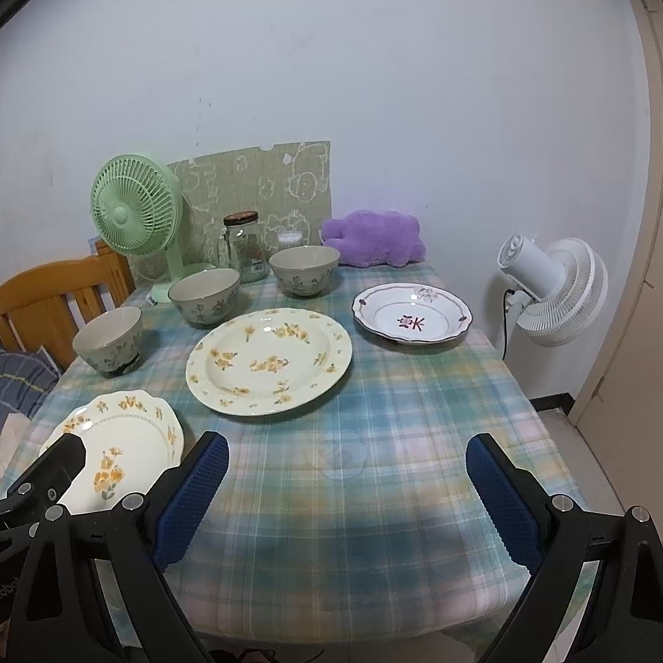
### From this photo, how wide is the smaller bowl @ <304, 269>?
10 centimeters.

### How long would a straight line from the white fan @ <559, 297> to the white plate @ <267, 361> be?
62 centimeters.

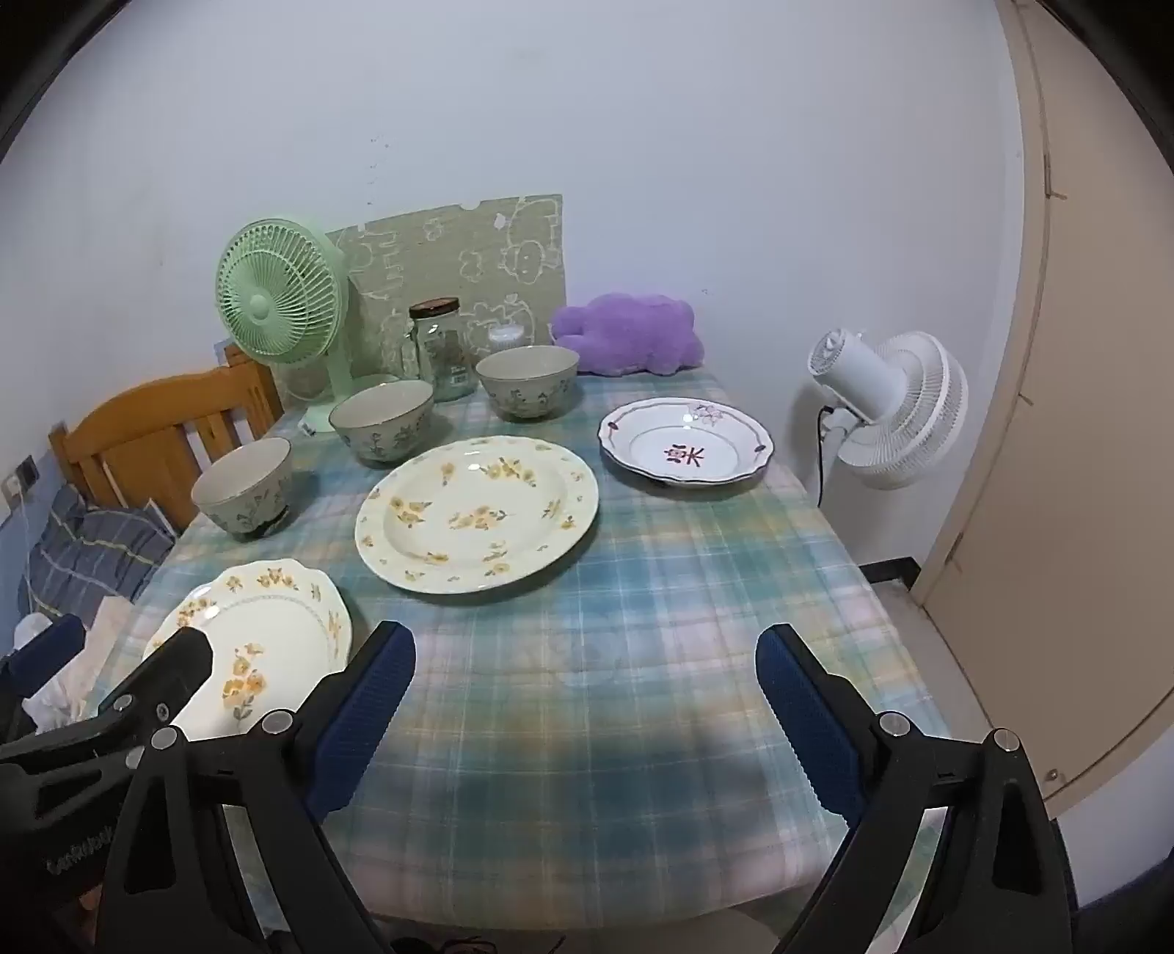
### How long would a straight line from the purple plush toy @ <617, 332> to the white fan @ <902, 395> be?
46 centimeters.

